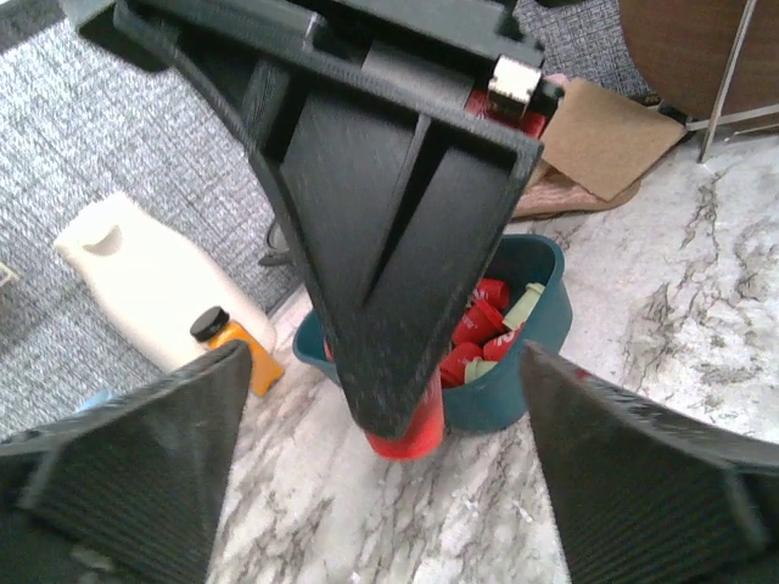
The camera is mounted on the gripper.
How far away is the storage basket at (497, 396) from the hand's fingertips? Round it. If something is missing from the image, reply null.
roughly 18 centimeters
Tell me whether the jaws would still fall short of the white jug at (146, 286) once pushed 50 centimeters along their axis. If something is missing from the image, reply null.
No.
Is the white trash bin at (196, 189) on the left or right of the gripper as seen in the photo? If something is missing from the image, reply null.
null
